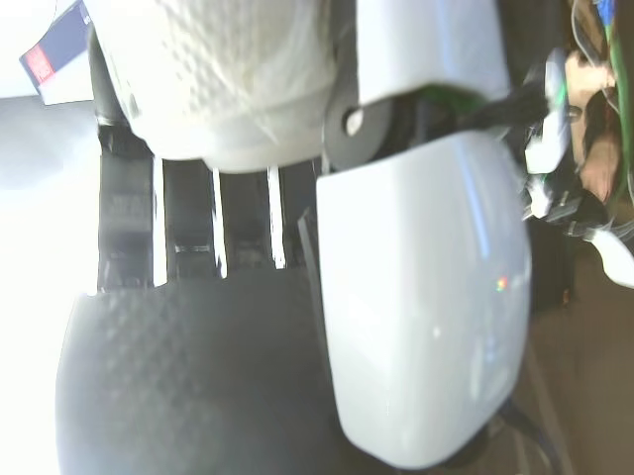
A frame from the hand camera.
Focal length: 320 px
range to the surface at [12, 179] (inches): 16
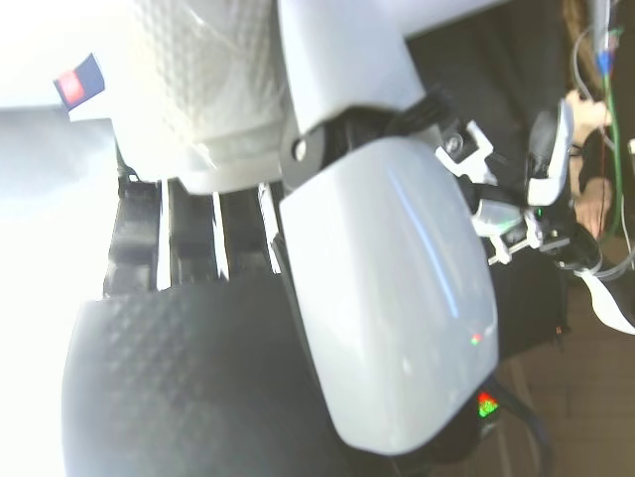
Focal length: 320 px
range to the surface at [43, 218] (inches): 17
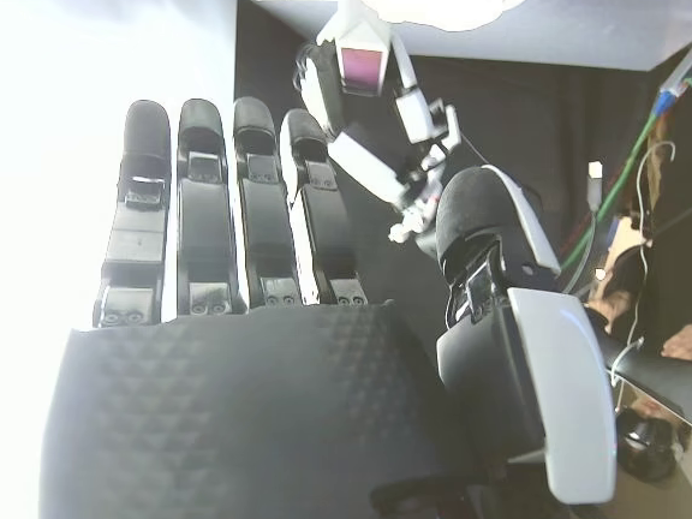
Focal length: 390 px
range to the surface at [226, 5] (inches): 24
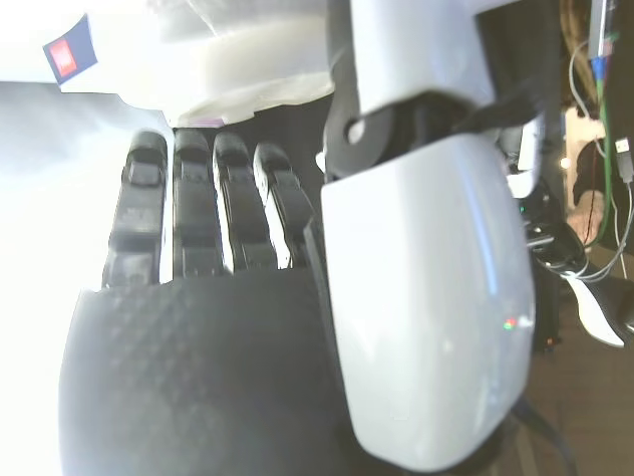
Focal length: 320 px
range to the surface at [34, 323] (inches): 15
